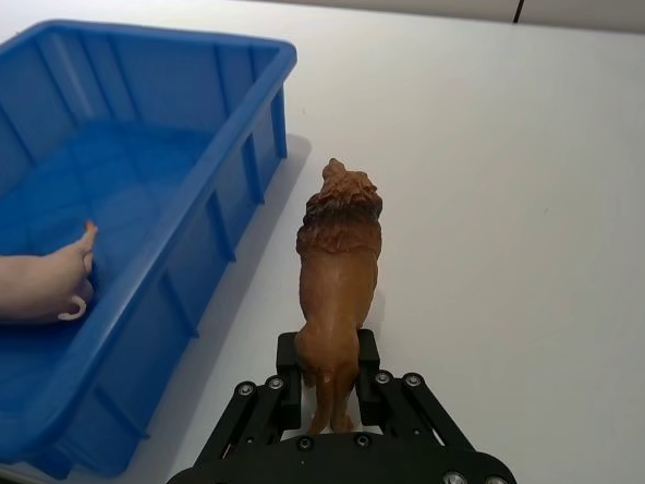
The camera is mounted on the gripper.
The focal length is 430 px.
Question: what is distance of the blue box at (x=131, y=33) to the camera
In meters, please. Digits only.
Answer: 0.27

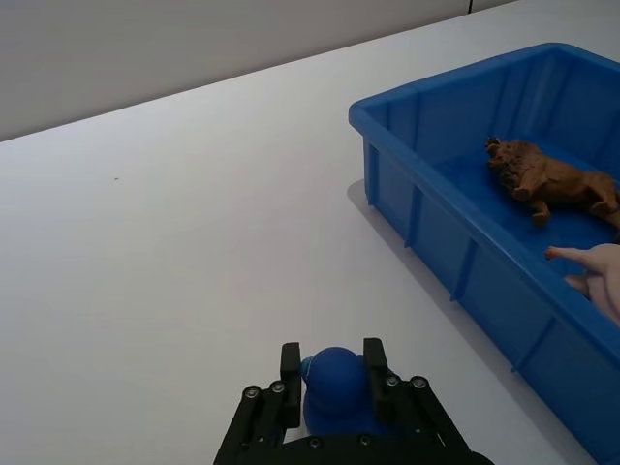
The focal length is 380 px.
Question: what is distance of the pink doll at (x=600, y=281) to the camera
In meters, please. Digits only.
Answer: 0.18

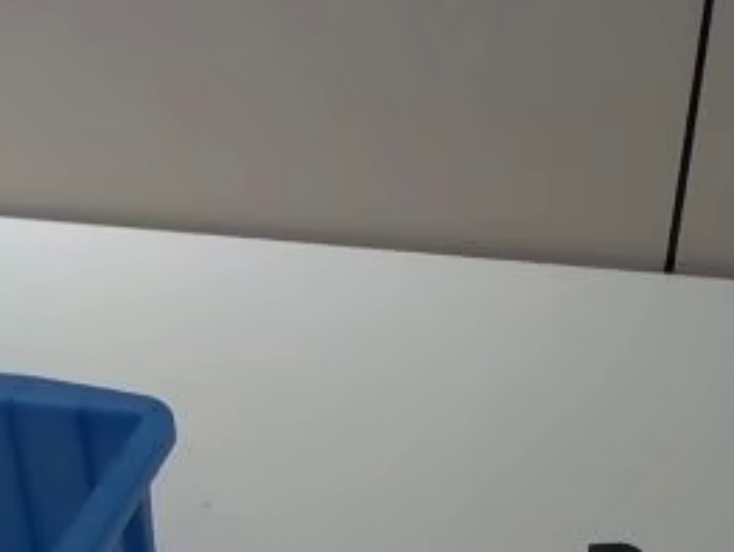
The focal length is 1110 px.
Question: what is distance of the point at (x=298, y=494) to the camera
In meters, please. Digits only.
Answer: 0.40

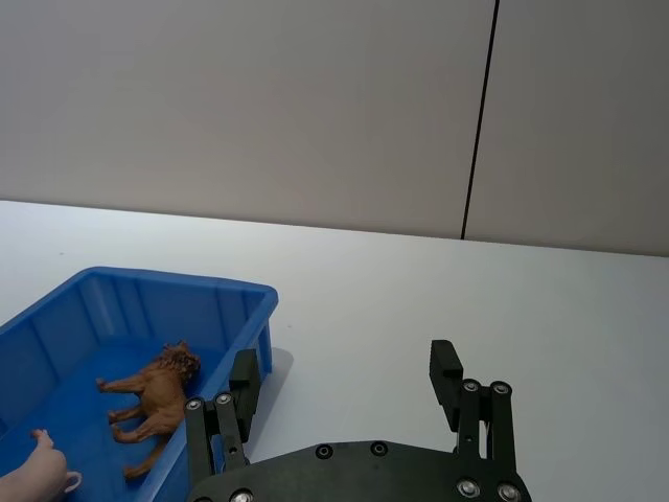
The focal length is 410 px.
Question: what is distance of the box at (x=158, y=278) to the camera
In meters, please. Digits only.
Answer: 0.34

